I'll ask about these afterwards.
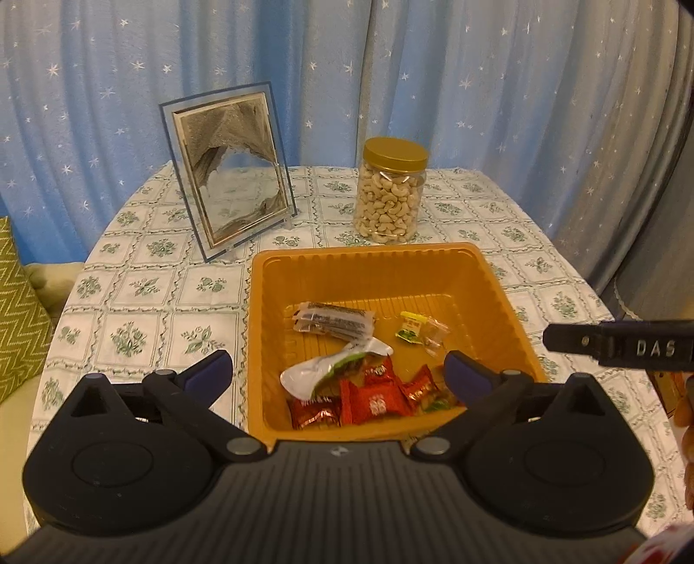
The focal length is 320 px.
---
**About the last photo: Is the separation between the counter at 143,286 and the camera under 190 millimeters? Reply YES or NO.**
NO

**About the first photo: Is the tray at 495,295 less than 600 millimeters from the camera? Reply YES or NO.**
YES

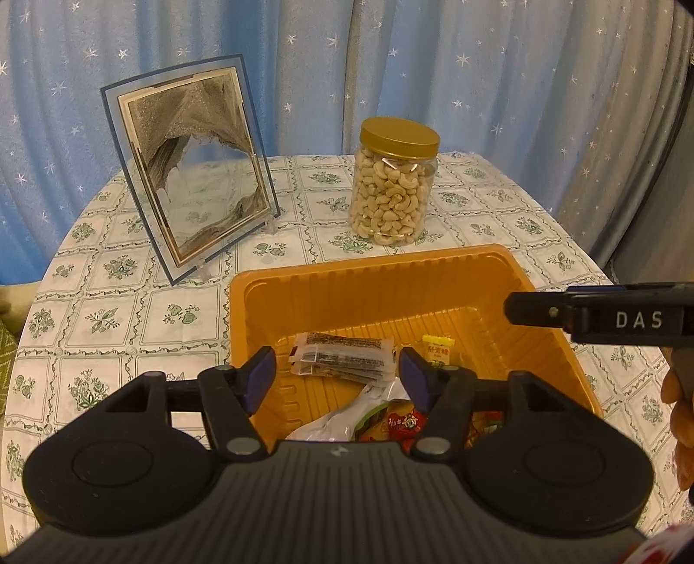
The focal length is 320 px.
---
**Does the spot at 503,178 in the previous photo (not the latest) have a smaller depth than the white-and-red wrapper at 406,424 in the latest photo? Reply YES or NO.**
NO

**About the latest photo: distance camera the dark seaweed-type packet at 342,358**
About 256 millimeters

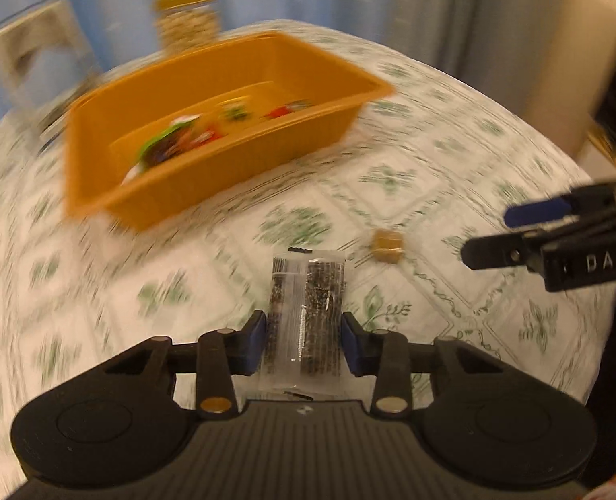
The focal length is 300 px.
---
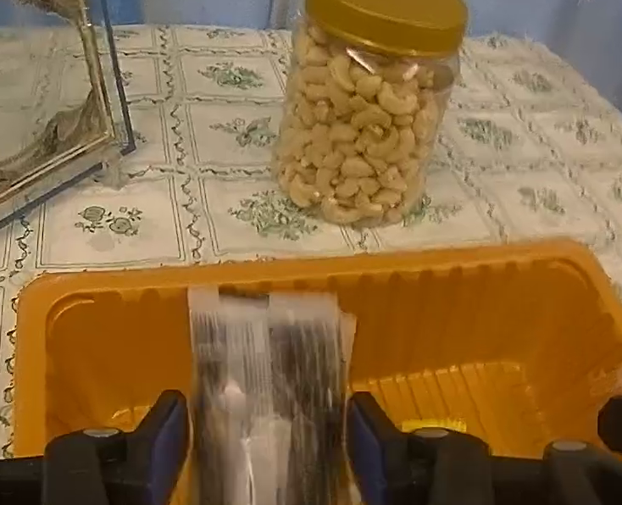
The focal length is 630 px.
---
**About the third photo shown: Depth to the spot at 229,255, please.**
About 197 millimeters

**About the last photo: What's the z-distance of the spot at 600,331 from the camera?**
About 281 millimeters

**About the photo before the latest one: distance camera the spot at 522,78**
About 870 millimeters

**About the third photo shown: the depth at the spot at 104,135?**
About 259 millimeters

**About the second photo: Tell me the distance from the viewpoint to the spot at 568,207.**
About 1009 millimeters

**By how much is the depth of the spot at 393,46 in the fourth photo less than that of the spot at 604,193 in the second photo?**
575 millimeters

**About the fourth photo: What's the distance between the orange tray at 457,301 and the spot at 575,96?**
About 396 millimeters

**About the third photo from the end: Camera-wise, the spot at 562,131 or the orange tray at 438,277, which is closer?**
The orange tray at 438,277

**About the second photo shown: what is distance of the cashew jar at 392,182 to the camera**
About 344 millimeters

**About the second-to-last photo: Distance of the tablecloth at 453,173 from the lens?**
About 253 millimeters

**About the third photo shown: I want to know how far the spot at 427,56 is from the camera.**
About 1040 millimeters

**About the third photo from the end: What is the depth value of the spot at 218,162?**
About 323 millimeters

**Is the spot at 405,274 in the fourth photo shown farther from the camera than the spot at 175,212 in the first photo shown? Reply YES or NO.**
NO

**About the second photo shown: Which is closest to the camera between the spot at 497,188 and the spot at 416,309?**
The spot at 416,309

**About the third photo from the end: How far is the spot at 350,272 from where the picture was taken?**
About 270 millimeters

